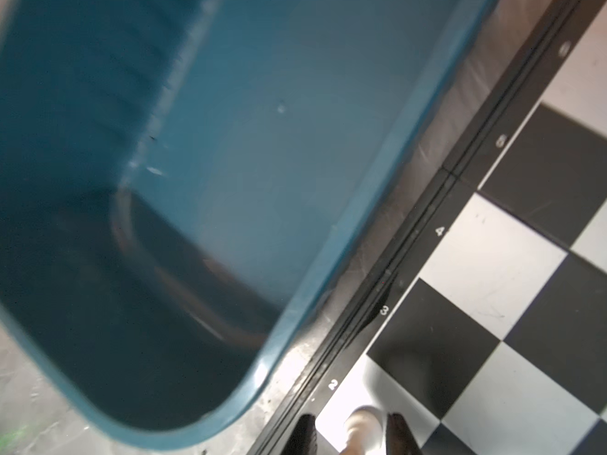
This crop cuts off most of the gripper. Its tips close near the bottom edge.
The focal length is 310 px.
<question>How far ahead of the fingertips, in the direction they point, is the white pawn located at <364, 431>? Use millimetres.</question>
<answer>11</answer>
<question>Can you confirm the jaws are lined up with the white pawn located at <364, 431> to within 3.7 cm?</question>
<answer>yes</answer>
